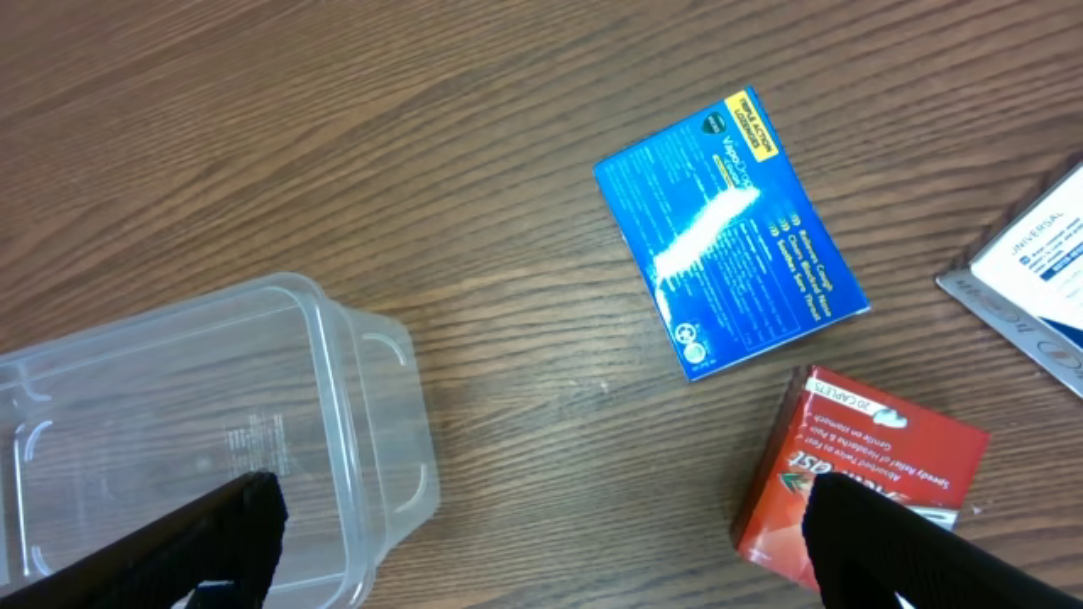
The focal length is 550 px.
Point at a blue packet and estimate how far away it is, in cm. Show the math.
Location: (750, 278)
Opposite edges: (672, 128), (780, 344)
Size in the image = √((780 − 672)² + (344 − 128)²) = 241 px
True size ≈ 11.0 cm
Depth = focal length × true size / size in the image = 550 × 11.0 / 241 = 25.1 cm
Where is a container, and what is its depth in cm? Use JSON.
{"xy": [249, 379], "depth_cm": 33.0}
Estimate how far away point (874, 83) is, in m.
0.266
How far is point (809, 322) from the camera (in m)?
0.234
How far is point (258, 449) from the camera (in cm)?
32.4
